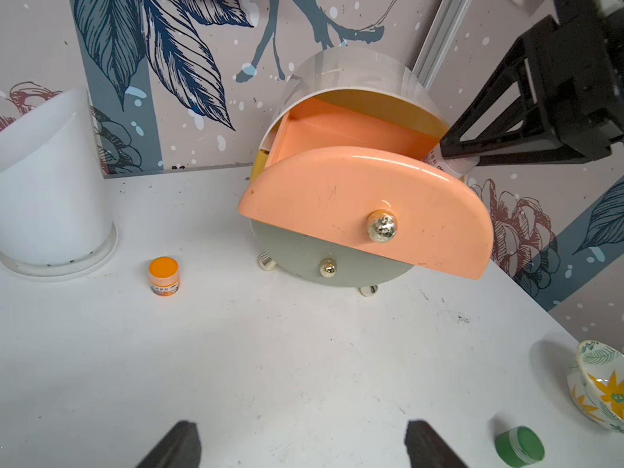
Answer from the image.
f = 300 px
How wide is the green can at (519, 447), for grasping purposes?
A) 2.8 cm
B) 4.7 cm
B
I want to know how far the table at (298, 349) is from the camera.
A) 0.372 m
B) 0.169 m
A
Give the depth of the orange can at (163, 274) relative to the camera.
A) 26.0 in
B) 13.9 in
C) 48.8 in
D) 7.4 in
B
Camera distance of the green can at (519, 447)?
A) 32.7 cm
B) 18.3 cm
A
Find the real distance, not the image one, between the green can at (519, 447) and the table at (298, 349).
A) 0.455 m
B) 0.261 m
B
